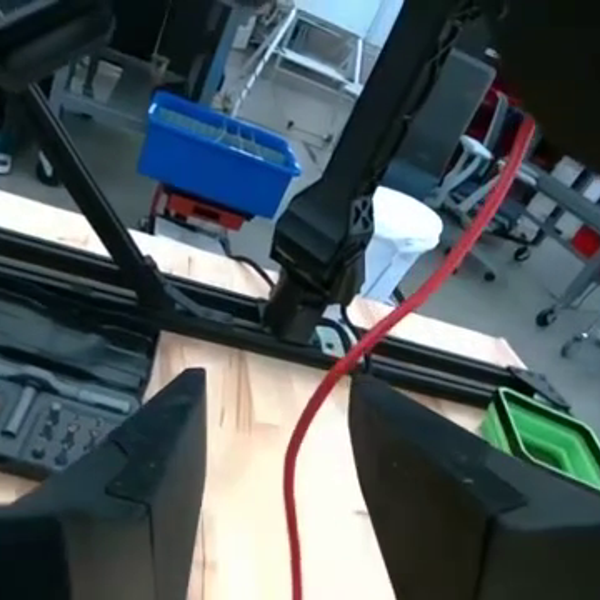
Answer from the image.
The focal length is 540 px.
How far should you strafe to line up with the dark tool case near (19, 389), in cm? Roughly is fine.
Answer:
16 left
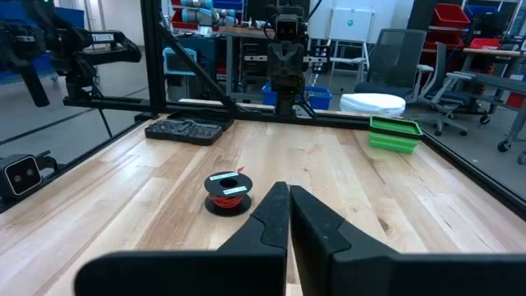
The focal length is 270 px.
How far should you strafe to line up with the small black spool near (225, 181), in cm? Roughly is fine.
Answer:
7 left
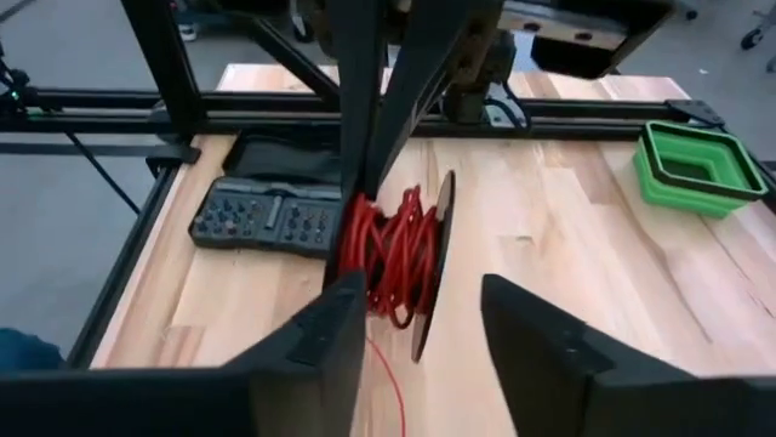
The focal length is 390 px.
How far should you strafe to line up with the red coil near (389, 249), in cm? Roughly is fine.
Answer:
1 left
